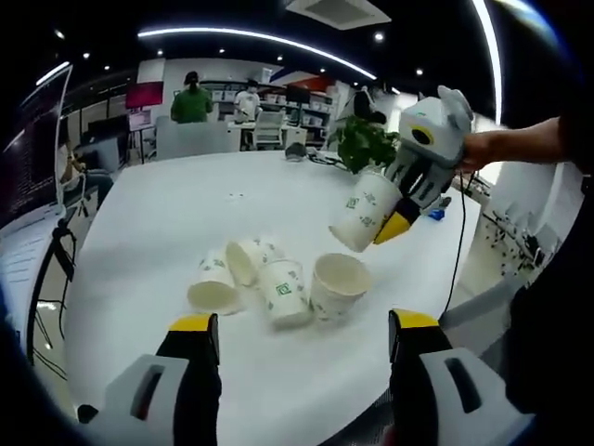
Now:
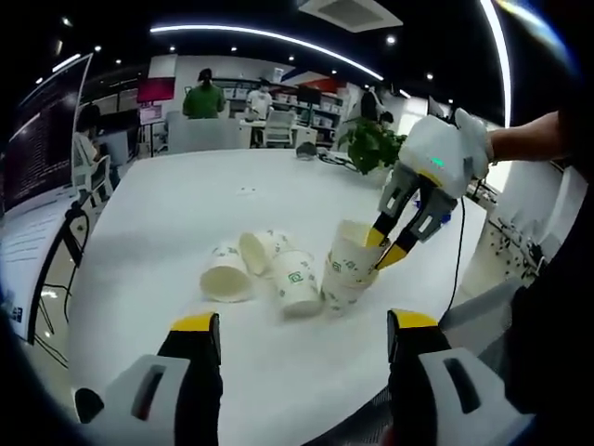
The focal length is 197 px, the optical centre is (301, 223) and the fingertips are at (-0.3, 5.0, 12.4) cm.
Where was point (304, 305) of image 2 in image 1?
[293, 317]
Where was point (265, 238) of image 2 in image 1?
[252, 248]
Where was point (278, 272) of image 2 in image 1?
[266, 284]
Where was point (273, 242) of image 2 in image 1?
[260, 252]
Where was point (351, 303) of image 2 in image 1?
[340, 314]
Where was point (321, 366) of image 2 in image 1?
[314, 377]
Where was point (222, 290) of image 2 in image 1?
[210, 303]
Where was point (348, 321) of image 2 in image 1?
[339, 332]
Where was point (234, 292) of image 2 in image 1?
[222, 305]
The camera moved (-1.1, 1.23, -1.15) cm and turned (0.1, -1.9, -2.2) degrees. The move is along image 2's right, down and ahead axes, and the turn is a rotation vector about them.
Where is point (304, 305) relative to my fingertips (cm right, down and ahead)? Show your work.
Match in image 1: (293, 317)
Lens distortion: too large to triangulate
Estimated depth ≈ 25.4 cm
Right of the camera ≈ 0.4 cm
Down from the camera ≈ 11.3 cm
Offset = (right, down, depth) - fingertips = (0.4, 11.3, 25.4) - (-0.3, 5.0, 12.4) = (0.7, 6.3, 13.0) cm
Between the fingers? no
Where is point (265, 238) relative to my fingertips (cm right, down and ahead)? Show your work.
Match in image 1: (252, 248)
Lens distortion: small
Without the rotation = (252, 248) rotated by (-0.1, 1.9, 2.2) degrees = (258, 246)
Disparity in y = 246 - 238 = 8 px, too small to triangulate
Estimated depth ≈ 31.5 cm
Right of the camera = (x - centre x) × depth / focal length = (265 - 301) × 31.5 / 197 = -5.8 cm
Down from the camera = (y - centre y) × depth / focal length = (238 - 223) × 31.5 / 197 = 2.4 cm
Offset = (right, down, depth) - fingertips = (-5.8, 2.4, 31.5) - (-0.3, 5.0, 12.4) = (-5.5, -2.6, 19.1) cm
Between the fingers? no
